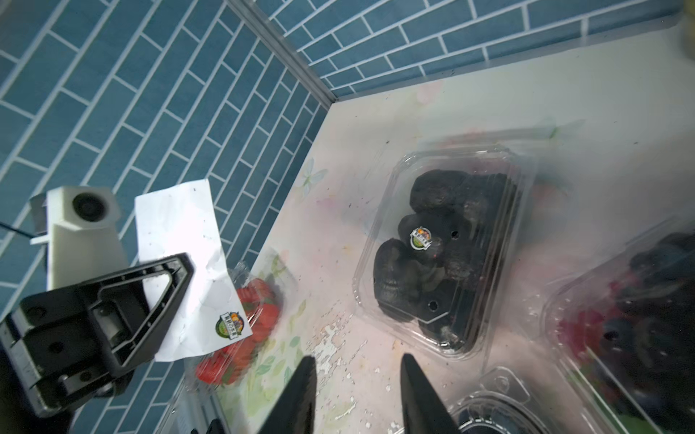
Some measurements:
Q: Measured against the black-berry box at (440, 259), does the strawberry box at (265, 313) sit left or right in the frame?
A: left
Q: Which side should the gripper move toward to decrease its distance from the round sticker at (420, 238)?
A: right
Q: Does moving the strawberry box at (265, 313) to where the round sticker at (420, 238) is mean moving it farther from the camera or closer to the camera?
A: closer
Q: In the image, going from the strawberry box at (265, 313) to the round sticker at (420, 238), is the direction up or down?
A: up
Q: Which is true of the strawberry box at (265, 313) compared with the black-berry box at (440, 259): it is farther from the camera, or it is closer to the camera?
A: farther
